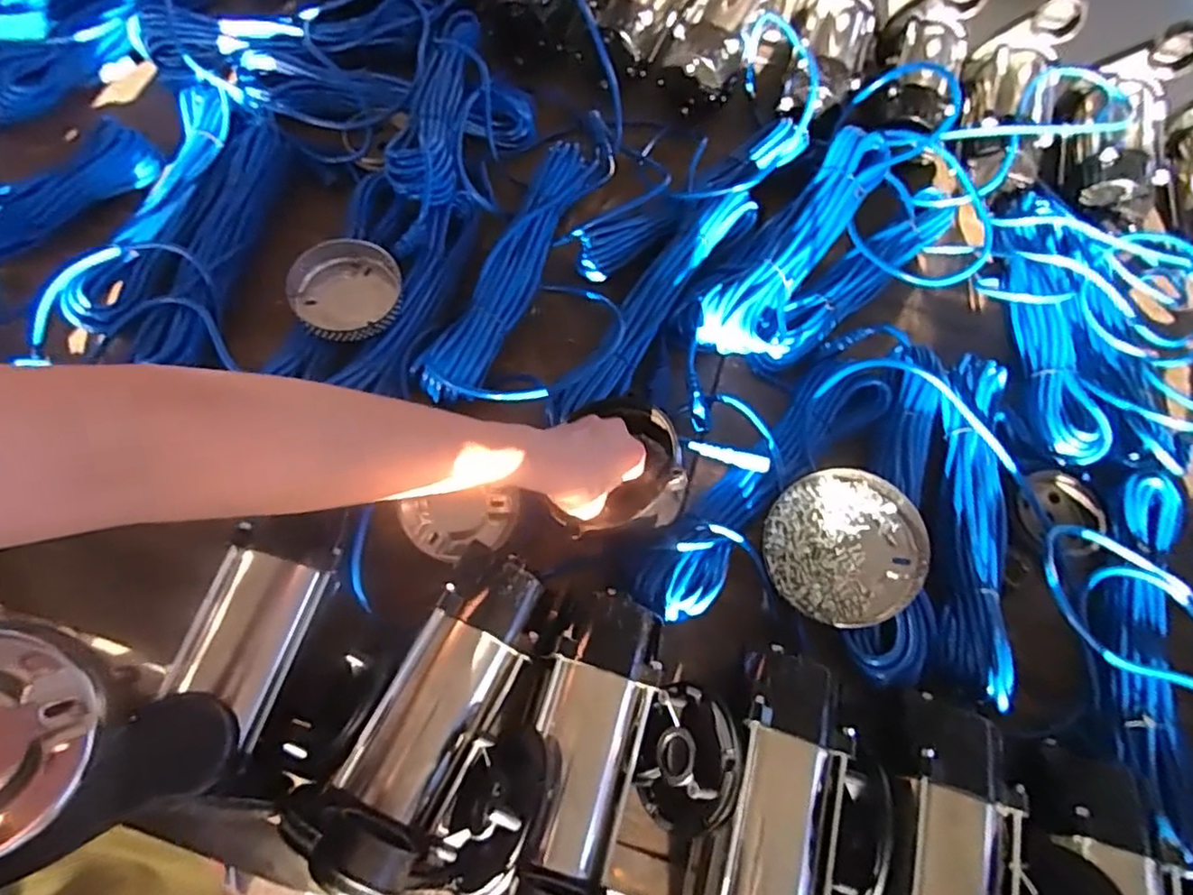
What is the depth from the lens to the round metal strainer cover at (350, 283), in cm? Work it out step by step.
Edges: (285, 290), (402, 290)
Physical size across the line of sight: about 11.8 cm
Apparent size = 402 - 285 = 117 px
Focal length: about 650 px
Distance = focal length * physical size / apparent size = 650 * 11.8 / 117 = 65.6 cm
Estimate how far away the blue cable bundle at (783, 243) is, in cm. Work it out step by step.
Edges: (888, 147), (718, 354)
Physical size across the line of sight: about 29.4 cm
Apparent size = sqrt((888 - 718)^2 + (354 - 147)^2) = 268 px
Distance = focal length * physical size / apparent size = 650 * 29.4 / 268 = 71.3 cm
